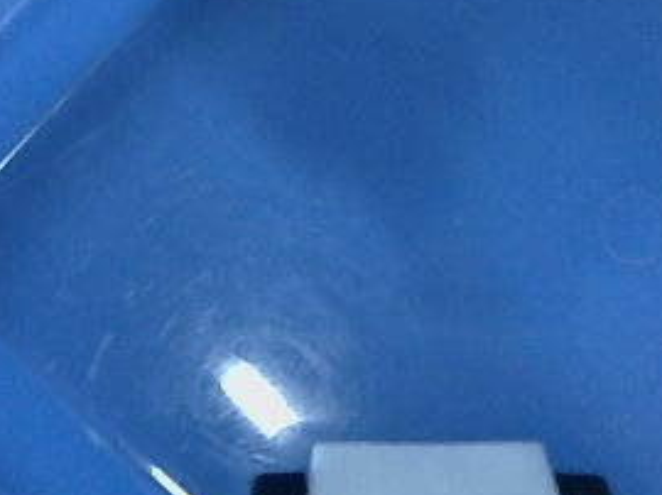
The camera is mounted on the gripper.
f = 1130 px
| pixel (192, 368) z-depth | 0.243 m |
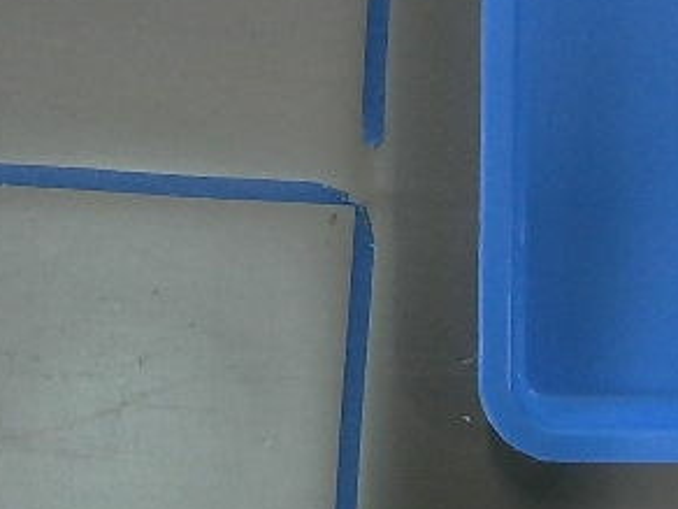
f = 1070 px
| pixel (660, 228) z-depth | 0.500 m |
